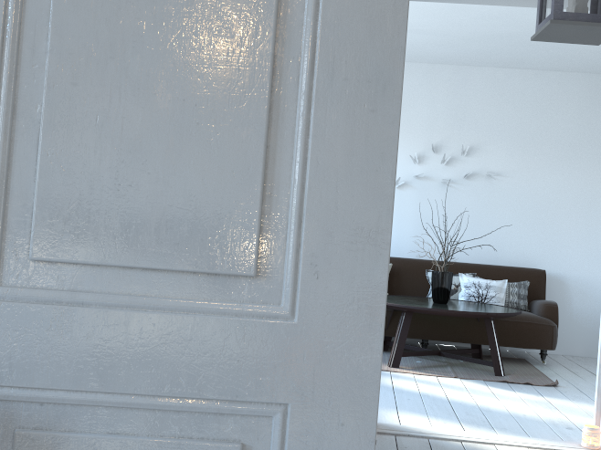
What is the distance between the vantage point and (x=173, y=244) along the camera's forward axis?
1.09 m

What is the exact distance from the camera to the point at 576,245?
801 centimetres

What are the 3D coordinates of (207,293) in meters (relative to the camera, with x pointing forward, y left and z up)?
(1.10, 0.13, -0.09)

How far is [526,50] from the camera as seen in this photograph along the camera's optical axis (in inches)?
289

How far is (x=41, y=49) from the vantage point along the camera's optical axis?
109cm

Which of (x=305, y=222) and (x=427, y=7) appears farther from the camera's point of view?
(x=427, y=7)

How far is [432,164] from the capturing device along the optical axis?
8.14 m

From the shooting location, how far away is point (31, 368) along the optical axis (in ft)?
3.53

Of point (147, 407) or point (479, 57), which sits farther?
point (479, 57)

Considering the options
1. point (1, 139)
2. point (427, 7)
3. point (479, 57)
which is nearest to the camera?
point (1, 139)

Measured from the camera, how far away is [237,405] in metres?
1.10

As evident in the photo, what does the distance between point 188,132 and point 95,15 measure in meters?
0.20

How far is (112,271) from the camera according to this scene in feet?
3.58

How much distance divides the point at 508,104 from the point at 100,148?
7469 millimetres

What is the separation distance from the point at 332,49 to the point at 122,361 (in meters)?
0.51

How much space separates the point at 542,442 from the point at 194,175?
11.9 ft

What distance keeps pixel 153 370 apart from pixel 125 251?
0.16m

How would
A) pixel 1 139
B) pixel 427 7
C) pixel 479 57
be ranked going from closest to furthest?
pixel 1 139 → pixel 427 7 → pixel 479 57

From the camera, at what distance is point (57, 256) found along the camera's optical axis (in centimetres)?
108

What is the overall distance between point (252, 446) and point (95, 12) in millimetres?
625

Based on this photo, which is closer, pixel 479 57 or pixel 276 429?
pixel 276 429

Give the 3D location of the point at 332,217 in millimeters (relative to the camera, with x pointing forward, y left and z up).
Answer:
(1108, -43, 10)

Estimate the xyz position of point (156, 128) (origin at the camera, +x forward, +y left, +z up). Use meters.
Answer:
(1.09, 0.19, 0.13)
